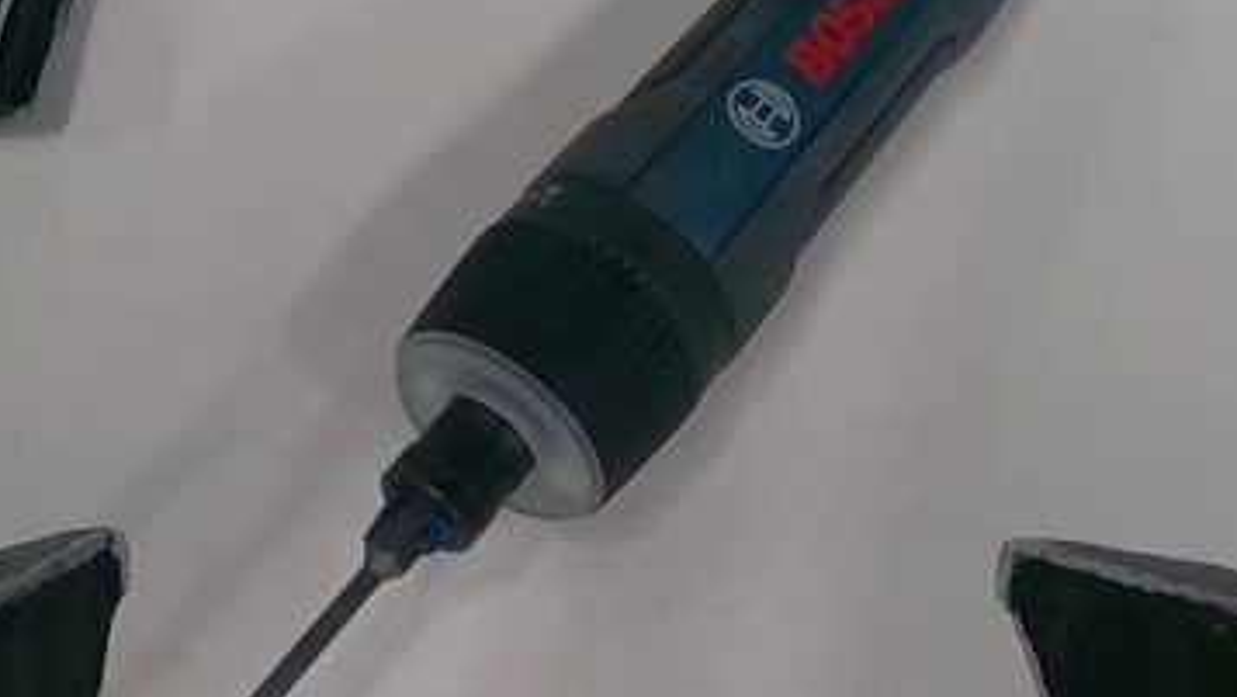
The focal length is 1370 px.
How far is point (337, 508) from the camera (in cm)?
18.9
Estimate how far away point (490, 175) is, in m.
0.220
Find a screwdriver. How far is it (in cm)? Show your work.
Pixel: (573, 341)
Edge pixels: (449, 274), (645, 456)
Size in pixels = √((645 − 449)² + (456 − 274)²) = 267 px
Real size ≈ 3.6 cm
Distance = focal length × real size / size in pixels = 1370 × 3.6 / 267 = 18.5 cm
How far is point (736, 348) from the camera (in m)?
0.193
